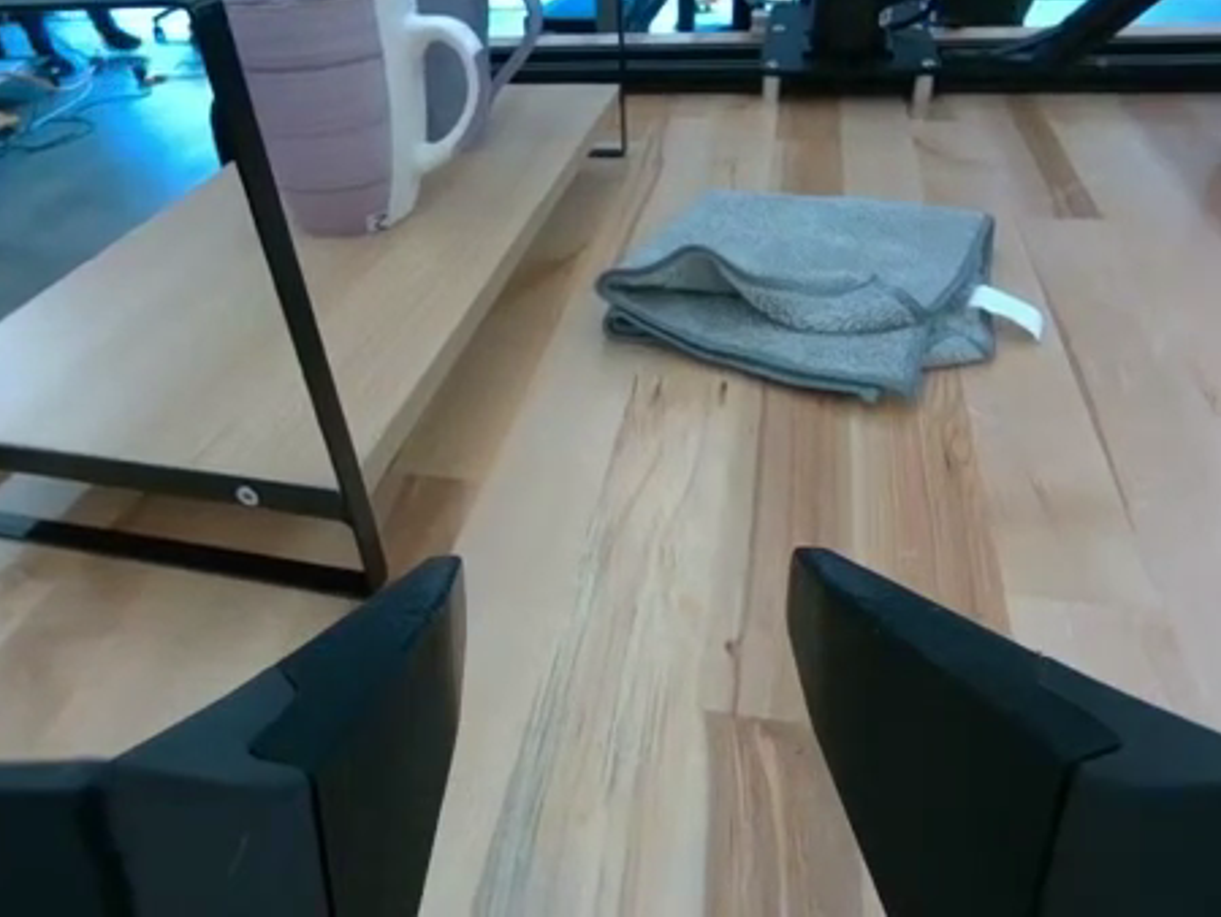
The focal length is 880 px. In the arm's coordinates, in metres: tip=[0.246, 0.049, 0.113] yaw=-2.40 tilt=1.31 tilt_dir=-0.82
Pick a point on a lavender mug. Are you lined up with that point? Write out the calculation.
Lavender mug: pixel (329, 31)
Where the gripper would land if lowered straight down: below the image
Error right in the image ≈ -0.092 m
Error up in the image ≈ 0.295 m
Image right, in the arm's axes = (cos(yaw), sin(yaw)) = (cos(-2.40), sin(-2.40)) = (-0.737, -0.675)
Image up, in the arm's axes = (-sin(yaw), cos(yaw)) = (0.675, -0.737)
Move = error right × image right + error up × image up = -0.092 × (-0.737, -0.675) + 0.295 × (0.675, -0.737) = (0.267, -0.155) m
Target = tip + move = (0.246, 0.049) + (0.267, -0.155) = (0.513, -0.106) m
Distance to move = √(0.267² + (-0.155)²) = 0.309 m
Lined up (within 0.02 m)? 0.309 ≥ 0.02, so no
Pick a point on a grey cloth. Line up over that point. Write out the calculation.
Grey cloth: pixel (799, 288)
Where the gripper would land if lowered straight down: below the image
Error right in the image ≈ 0.098 m
Error up in the image ≈ 0.273 m
Image right, in the arm's axes = (cos(yaw), sin(yaw)) = (cos(-2.40), sin(-2.40)) = (-0.737, -0.675)
Image up, in the arm's axes = (-sin(yaw), cos(yaw)) = (0.675, -0.737)
Move = error right × image right + error up × image up = 0.098 × (-0.737, -0.675) + 0.273 × (0.675, -0.737) = (0.112, -0.267) m
Target = tip + move = (0.246, 0.049) + (0.112, -0.267) = (0.358, -0.218) m
Distance to move = √(0.112² + (-0.267)²) = 0.290 m
Lined up before the move (within 0.02 m)? 0.290 ≥ 0.02, so no
